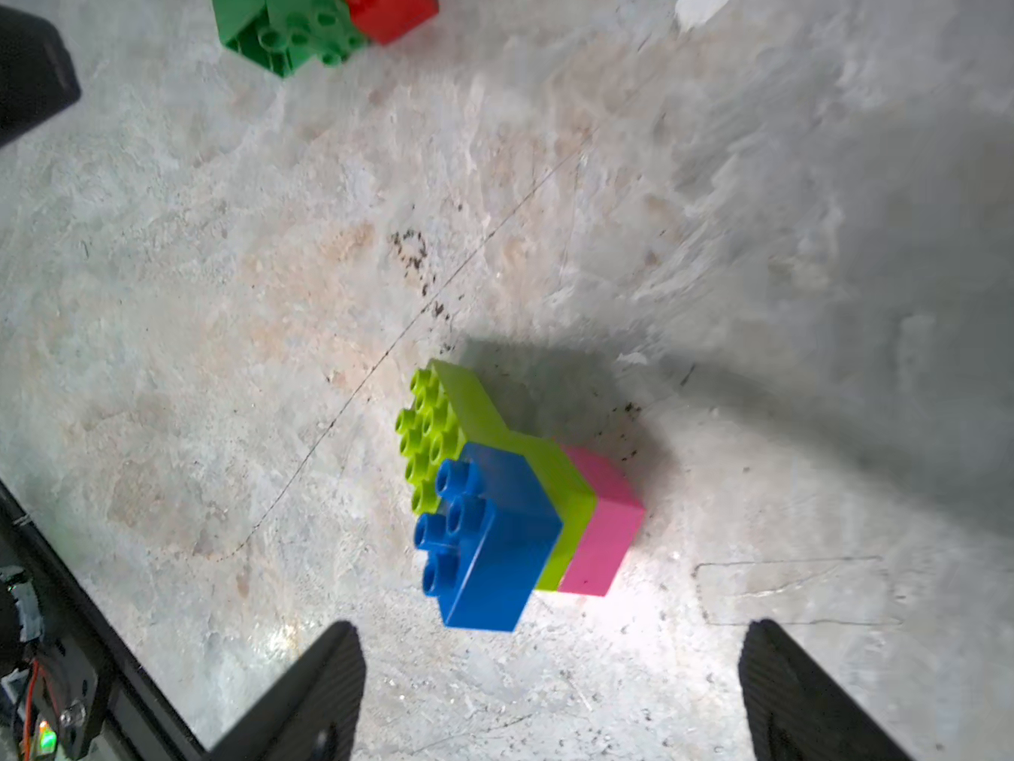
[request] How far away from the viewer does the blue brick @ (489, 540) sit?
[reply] Estimated at 12.0 cm.
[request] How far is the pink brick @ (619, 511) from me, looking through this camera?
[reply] Maybe 15.2 cm.
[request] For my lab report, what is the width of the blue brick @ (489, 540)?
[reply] 3.5 cm
